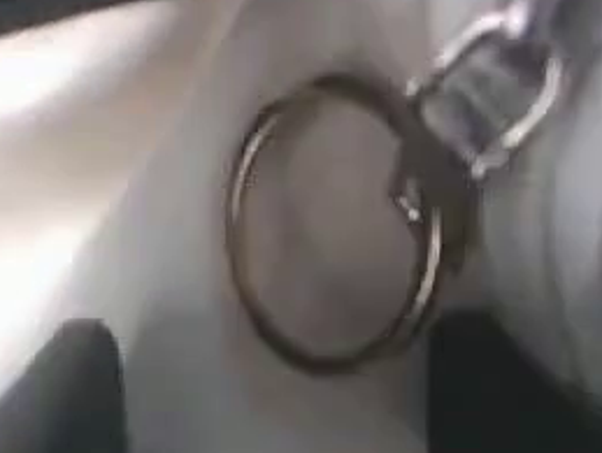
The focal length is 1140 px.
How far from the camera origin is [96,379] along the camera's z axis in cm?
10.6

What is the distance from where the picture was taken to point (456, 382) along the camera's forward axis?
10.7cm

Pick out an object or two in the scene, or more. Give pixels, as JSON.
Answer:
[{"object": "ring", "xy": [328, 224]}]

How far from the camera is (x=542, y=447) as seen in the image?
0.09 meters

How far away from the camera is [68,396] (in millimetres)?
101
